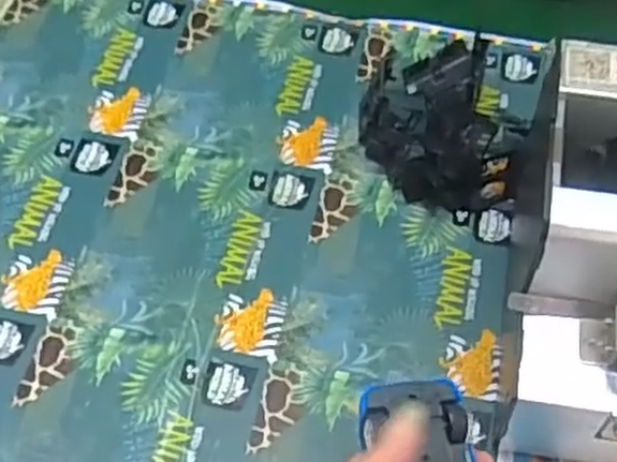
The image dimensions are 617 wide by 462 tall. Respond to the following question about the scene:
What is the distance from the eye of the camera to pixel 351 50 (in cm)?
61.7

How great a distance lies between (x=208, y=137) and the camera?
22.78 inches

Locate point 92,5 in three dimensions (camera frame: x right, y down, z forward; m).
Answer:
(-0.168, -0.176, 0.659)

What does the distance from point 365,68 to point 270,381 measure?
0.854ft

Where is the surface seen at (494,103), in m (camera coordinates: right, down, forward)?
(0.137, -0.093, 0.581)

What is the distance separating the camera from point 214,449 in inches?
17.65

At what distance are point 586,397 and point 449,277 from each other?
0.484ft

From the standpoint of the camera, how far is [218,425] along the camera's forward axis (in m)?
0.456

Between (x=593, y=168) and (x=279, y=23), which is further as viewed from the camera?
(x=279, y=23)

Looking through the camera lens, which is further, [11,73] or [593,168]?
[11,73]

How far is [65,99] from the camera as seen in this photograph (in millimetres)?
608

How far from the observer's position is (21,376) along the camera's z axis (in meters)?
0.484

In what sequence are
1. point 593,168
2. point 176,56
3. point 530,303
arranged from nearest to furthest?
1. point 530,303
2. point 593,168
3. point 176,56

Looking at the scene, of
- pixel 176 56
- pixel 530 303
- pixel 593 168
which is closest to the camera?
pixel 530 303

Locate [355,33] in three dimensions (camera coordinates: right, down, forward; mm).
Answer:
(38, -152, 628)

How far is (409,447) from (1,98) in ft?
1.405

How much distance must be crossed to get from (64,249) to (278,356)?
0.162 metres

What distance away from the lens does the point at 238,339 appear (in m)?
0.485

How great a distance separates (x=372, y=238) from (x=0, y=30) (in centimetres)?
34.5

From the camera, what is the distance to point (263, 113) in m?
0.588

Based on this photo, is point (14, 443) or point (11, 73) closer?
point (14, 443)

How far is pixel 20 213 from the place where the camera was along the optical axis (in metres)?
0.550

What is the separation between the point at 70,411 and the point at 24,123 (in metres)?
0.231
